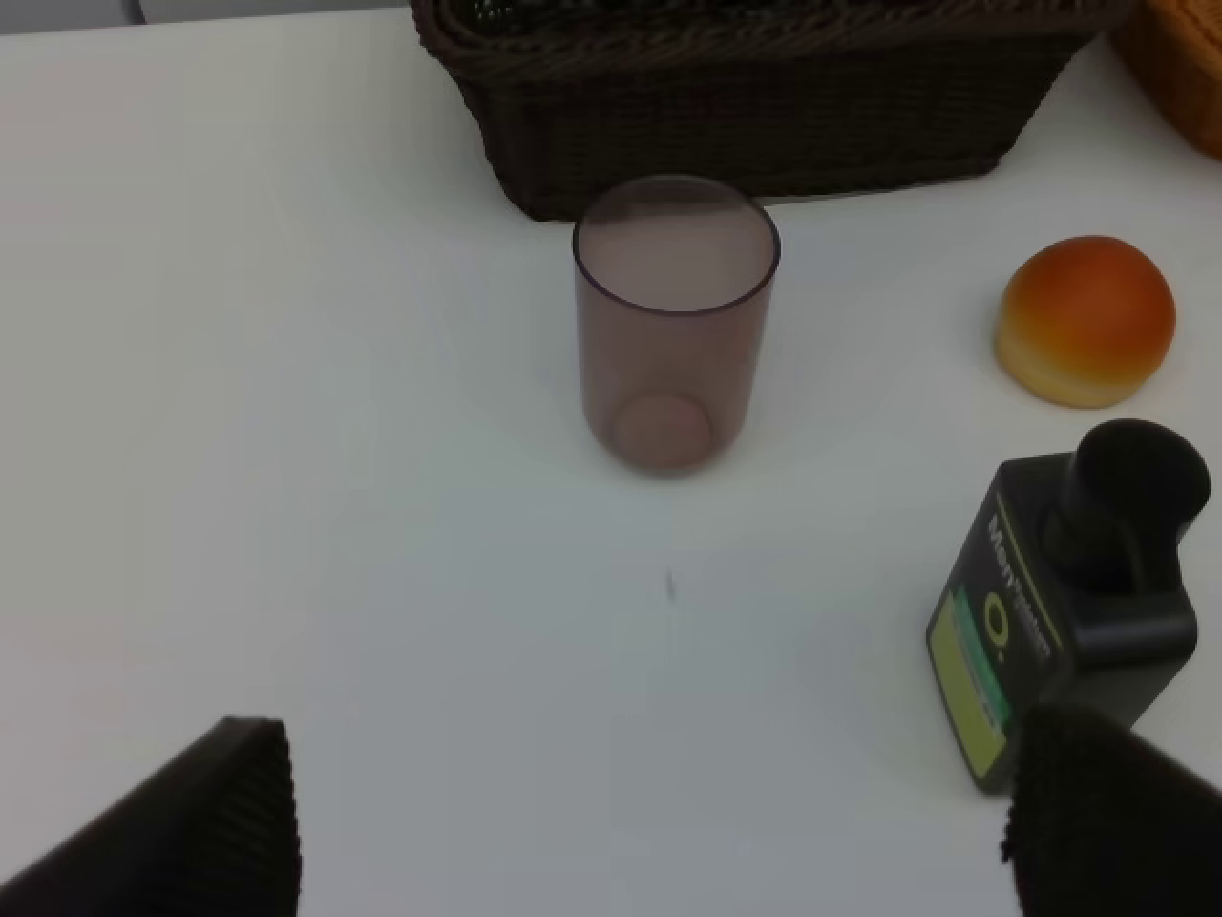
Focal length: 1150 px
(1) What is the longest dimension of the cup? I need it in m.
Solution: 0.107
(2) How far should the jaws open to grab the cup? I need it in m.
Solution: 0.062
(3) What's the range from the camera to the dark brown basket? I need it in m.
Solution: 0.479
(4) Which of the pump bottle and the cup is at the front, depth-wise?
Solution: pump bottle
